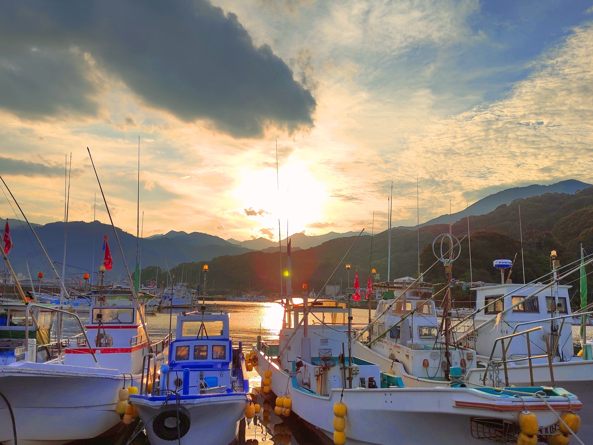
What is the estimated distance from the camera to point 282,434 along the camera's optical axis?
599 inches

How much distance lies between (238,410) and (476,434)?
6.02m

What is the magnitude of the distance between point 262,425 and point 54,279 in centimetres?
2593

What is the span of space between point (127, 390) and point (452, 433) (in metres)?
9.04

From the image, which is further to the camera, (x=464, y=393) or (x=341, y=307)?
(x=341, y=307)

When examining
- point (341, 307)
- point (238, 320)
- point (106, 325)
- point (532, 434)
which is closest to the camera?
point (532, 434)

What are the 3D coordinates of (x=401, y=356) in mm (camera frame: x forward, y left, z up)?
(16025, -3903, -4995)

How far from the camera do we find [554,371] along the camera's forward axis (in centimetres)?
1057

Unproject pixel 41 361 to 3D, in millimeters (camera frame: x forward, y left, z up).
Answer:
(13813, 8355, -4570)

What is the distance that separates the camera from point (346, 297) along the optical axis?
50.9 ft

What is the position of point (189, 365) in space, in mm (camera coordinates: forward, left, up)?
(13197, 3321, -4451)

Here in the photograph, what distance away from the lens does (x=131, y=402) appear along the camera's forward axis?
36.4 ft

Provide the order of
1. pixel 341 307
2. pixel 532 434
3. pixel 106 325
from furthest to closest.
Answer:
pixel 341 307 → pixel 106 325 → pixel 532 434

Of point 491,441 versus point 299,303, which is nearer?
point 491,441

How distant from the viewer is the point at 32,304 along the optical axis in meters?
9.24

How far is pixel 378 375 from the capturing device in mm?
12468

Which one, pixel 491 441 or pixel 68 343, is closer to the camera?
pixel 491 441

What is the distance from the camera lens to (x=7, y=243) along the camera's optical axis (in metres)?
14.8

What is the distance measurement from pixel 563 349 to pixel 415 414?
9.20m

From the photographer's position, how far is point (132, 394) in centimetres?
1211

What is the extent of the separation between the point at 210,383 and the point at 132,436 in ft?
8.15

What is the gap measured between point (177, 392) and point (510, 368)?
8767mm

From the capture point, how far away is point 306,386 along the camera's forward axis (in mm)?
14126
